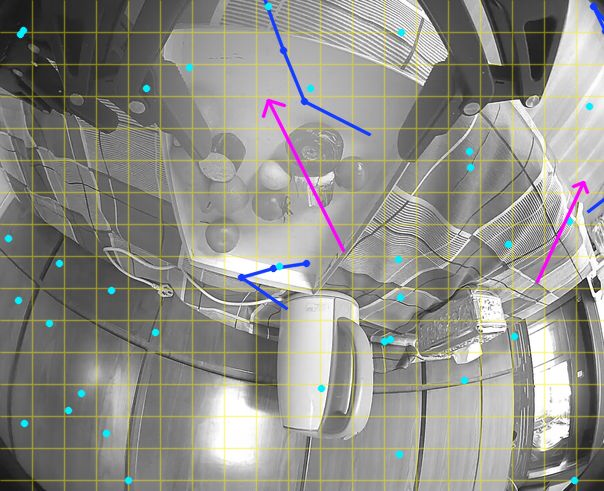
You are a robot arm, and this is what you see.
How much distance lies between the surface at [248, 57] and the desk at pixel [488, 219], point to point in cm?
30.1
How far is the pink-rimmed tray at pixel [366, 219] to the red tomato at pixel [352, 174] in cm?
5.2
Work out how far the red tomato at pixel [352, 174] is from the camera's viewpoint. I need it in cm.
18.1
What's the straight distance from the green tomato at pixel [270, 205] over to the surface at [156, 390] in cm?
48.8
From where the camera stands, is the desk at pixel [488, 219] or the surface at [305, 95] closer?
surface at [305, 95]
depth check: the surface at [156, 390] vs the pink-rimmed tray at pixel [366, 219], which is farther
surface at [156, 390]
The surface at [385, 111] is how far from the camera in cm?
15.2
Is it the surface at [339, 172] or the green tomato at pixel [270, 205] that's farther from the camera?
green tomato at pixel [270, 205]
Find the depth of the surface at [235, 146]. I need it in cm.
18.1
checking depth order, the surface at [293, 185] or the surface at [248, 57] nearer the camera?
surface at [248, 57]
